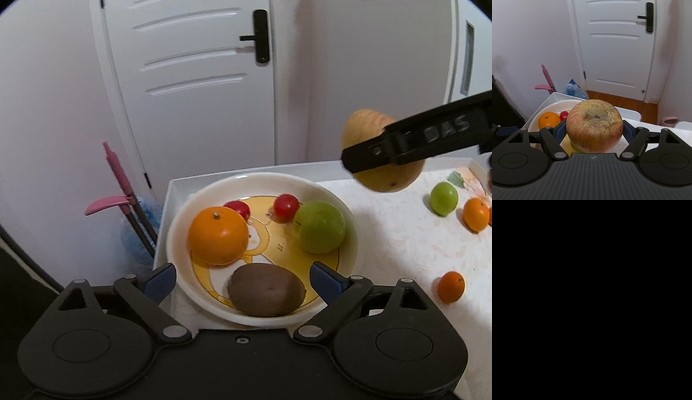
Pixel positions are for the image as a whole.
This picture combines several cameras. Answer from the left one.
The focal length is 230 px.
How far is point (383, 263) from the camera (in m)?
0.222
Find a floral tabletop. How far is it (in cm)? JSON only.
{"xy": [399, 234], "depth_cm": 24.8}
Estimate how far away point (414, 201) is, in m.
0.288
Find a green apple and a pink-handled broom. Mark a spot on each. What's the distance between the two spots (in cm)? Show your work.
Green apple: at (322, 227), depth ~ 20.3 cm
Pink-handled broom: at (118, 170), depth ~ 36.6 cm
Offset in the image plane ~ 31.0 cm
Depth offset = 36.6 - 20.3 = 16.3 cm
Total distance = sqrt(offset in the image plane**2 + depth offset**2) = sqrt(31.0**2 + 16.3**2) = 35.0 cm
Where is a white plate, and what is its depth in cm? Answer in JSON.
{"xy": [348, 212], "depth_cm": 23.7}
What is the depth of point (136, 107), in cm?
96.3
